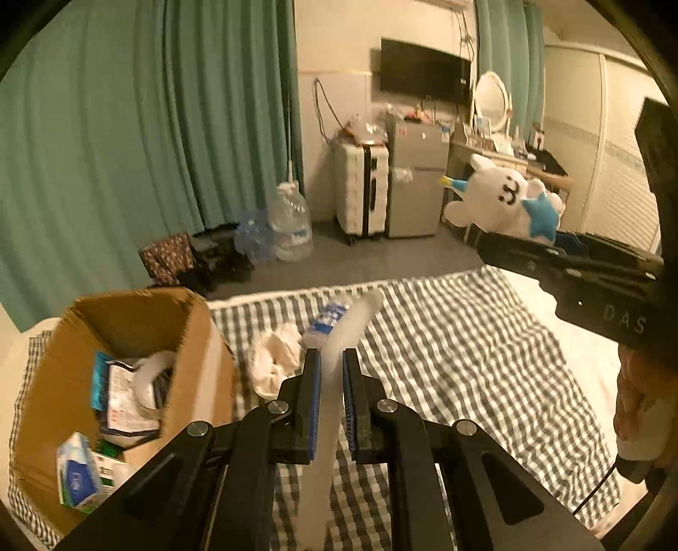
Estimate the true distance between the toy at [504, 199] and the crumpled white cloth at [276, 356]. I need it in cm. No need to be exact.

about 28 centimetres

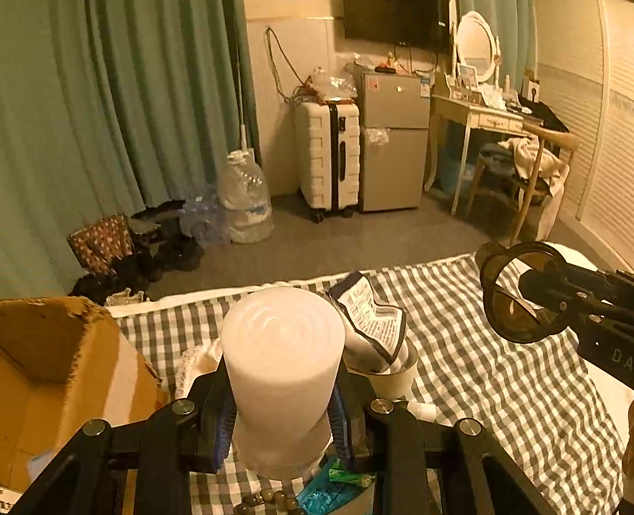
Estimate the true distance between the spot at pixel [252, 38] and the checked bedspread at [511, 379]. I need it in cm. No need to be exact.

about 179 centimetres

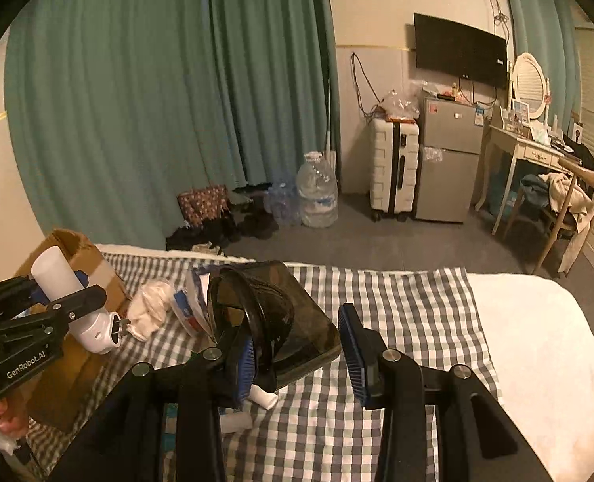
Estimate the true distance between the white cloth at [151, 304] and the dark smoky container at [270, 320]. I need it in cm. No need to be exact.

about 24 centimetres

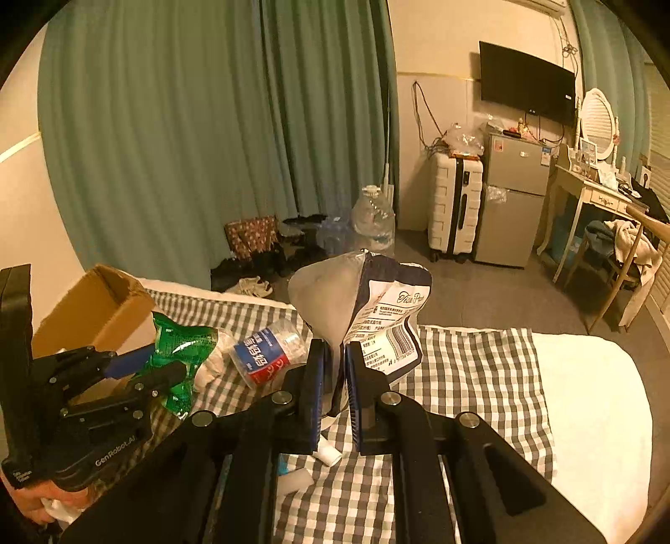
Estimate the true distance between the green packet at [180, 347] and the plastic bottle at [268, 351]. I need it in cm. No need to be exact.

about 12 centimetres

